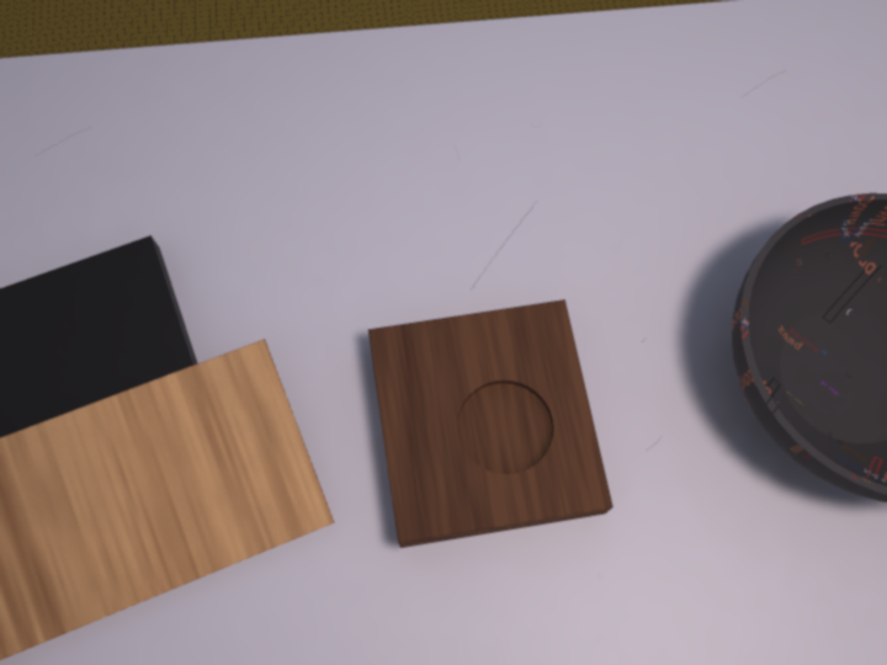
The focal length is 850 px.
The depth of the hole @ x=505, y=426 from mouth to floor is 5 millimeters.
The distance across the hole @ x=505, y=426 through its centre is 44 millimeters.
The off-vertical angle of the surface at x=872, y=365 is 90 degrees.
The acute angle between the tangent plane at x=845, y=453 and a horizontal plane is 34 degrees.
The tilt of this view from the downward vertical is 20 degrees.
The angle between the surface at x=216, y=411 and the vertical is 78 degrees.
